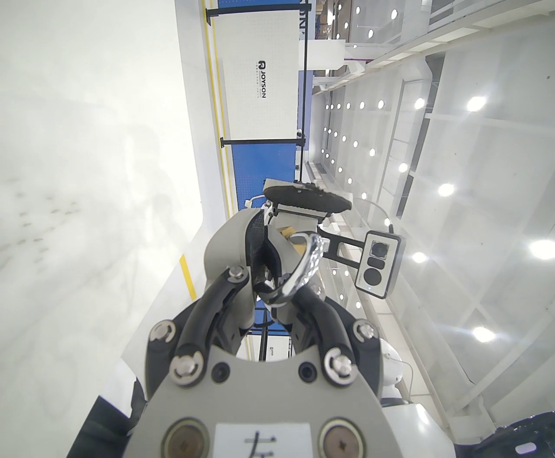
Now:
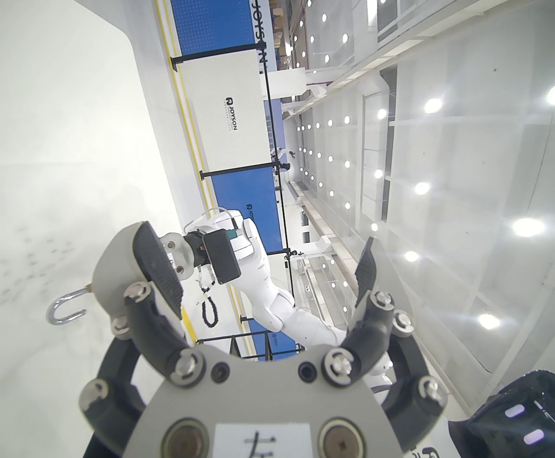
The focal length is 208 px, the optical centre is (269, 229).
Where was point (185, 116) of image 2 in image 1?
[212, 76]
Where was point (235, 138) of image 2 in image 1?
[262, 106]
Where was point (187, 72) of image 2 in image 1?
[221, 27]
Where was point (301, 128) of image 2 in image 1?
[330, 106]
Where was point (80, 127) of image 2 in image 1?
[102, 60]
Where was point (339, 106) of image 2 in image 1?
[375, 88]
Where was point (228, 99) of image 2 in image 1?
[260, 63]
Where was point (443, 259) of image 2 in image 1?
[452, 266]
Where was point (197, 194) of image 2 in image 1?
[215, 162]
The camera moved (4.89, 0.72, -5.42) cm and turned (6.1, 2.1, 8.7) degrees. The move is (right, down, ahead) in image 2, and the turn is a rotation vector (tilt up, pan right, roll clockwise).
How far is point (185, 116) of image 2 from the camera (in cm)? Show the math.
Same point in image 1: (212, 76)
Lens distortion: small
Corrected for the turn = (212, 76) rotated by (-6.1, -2.1, -8.7) degrees = (188, 116)
Parallax in x = 188 - 185 = 3 px, too small to triangulate
Depth by eye: about 269.3 cm
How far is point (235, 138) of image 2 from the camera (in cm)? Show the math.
Same point in image 1: (262, 106)
Lens distortion: small
Corrected for the turn = (262, 106) rotated by (-6.1, -2.1, -8.7) degrees = (239, 137)
Parallax in x = 239 - 235 = 4 px, too small to triangulate
Depth by eye: about 275.0 cm
